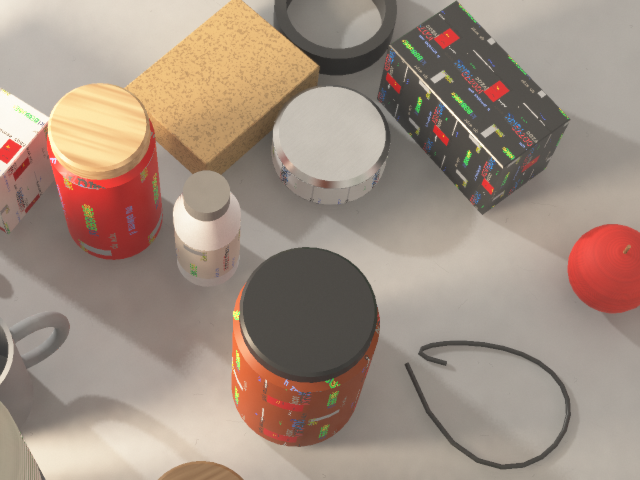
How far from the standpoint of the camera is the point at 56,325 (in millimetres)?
816

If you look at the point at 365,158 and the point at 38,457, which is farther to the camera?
the point at 365,158

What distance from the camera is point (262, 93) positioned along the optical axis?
92.9 centimetres

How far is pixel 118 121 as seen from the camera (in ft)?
2.611

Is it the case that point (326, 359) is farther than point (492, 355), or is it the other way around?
point (492, 355)

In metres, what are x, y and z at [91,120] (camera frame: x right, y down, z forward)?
(-0.141, -0.074, 0.795)

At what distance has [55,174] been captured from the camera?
81.7 cm

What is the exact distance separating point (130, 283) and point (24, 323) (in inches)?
4.58

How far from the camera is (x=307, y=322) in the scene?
74.1 cm

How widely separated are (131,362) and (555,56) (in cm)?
40.6

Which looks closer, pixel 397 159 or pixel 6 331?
pixel 6 331

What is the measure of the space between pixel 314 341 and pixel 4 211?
0.882 ft

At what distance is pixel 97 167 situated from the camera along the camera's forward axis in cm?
78.2

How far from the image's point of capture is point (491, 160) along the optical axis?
34.65 inches

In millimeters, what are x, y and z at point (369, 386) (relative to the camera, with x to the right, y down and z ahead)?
(34, 101, 884)

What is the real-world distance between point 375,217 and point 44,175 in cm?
23.8

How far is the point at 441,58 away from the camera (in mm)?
905

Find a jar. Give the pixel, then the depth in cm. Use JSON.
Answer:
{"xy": [106, 170], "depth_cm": 78.4}
